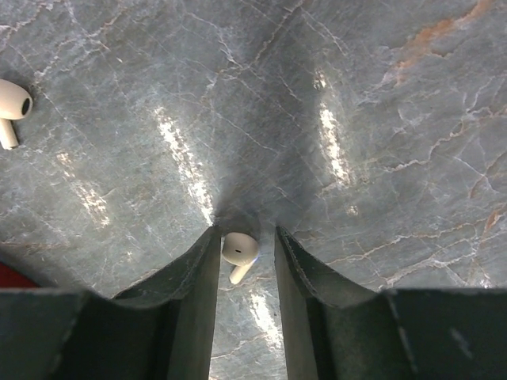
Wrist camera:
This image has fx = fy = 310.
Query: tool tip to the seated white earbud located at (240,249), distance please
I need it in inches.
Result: It measures 0.3in.
